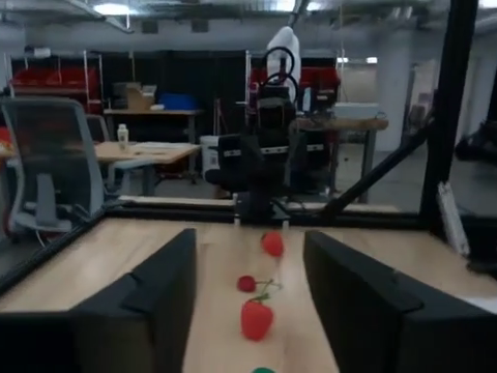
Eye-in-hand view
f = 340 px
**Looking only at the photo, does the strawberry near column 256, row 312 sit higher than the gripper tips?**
No.

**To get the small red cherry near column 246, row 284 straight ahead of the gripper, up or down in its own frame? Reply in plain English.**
To aim directly at the small red cherry near column 246, row 284, the end effector must shift, in its own frame, down.

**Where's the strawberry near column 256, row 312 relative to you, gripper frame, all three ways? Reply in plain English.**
The move is 31 mm to the right, 214 mm down and 223 mm forward.

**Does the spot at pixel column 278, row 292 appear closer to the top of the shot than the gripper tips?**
No.

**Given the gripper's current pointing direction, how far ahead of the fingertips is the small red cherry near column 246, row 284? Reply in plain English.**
317 mm in the pointing direction.

